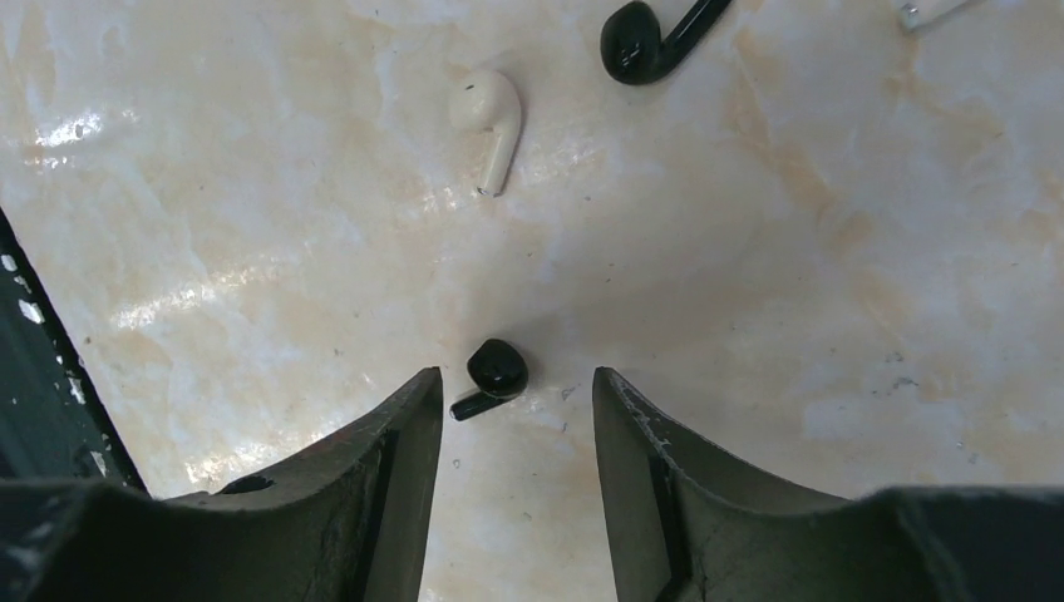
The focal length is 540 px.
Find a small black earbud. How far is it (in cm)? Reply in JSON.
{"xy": [497, 366], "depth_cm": 15.6}
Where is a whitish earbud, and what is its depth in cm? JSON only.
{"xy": [486, 103], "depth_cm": 13.3}
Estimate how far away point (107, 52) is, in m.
0.165
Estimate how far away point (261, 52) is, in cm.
15.4
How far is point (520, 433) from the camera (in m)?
0.169
